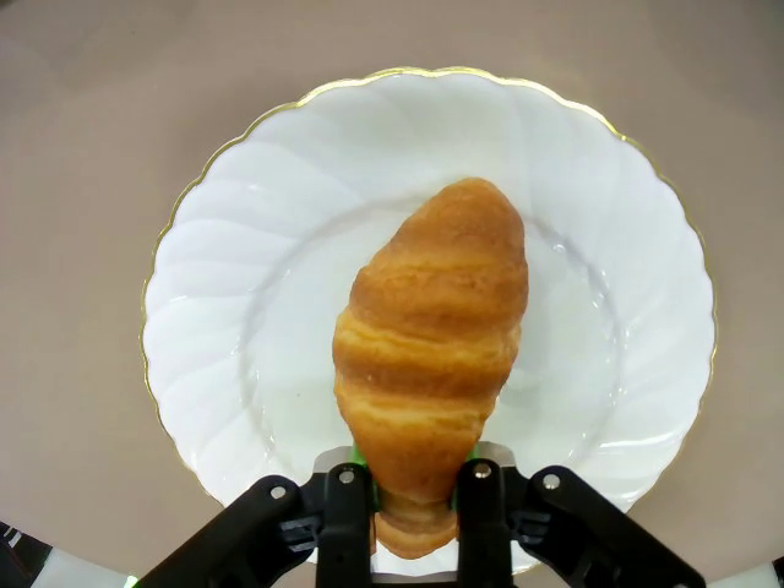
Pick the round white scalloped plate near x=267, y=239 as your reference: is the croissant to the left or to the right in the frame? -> right
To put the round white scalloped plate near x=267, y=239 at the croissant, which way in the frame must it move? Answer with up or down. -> down
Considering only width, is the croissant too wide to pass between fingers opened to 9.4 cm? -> no
